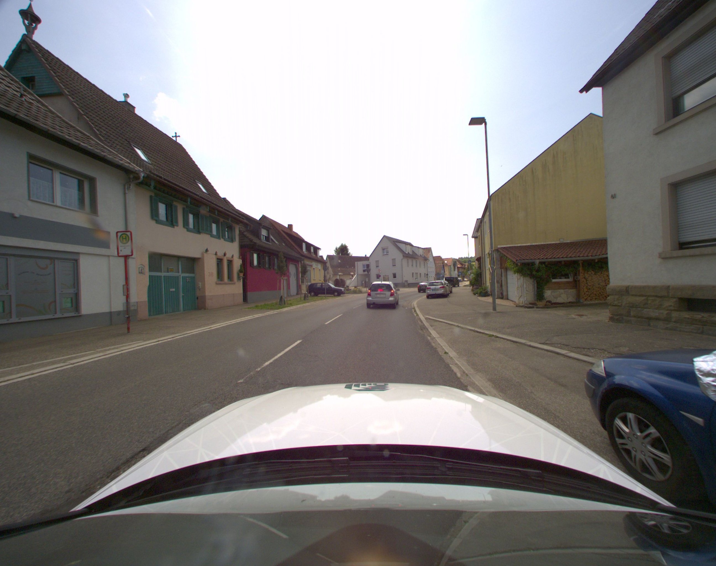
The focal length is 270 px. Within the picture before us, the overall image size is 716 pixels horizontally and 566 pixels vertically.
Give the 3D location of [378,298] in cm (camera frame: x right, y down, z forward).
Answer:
(91, 98, 1541)

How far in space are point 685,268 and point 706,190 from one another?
163 cm

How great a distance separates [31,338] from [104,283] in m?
2.63

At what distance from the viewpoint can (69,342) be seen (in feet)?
23.6

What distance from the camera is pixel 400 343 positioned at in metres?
6.76

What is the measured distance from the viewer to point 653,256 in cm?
657

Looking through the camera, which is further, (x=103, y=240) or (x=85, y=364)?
(x=103, y=240)

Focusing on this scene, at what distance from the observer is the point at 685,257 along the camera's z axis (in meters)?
5.94

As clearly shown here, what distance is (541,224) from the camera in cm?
1687

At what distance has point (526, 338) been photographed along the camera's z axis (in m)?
6.38

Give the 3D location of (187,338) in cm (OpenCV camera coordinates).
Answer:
(-507, 162, 776)

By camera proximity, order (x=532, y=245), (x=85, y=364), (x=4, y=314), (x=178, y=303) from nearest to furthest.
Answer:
(x=85, y=364), (x=4, y=314), (x=178, y=303), (x=532, y=245)

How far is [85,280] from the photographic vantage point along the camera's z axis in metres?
9.16

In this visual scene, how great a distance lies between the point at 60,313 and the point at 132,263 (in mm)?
2966

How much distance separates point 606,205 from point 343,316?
382 inches

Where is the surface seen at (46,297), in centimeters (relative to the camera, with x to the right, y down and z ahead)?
(-960, 49, 814)

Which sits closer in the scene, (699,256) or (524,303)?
(699,256)

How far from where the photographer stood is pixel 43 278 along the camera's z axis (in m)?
8.11

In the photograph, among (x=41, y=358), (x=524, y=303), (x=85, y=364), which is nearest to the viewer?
(x=85, y=364)

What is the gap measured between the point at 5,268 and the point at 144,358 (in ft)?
18.9

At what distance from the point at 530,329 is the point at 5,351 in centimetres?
1296

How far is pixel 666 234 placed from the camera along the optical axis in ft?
20.6

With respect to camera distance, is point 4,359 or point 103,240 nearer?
point 4,359
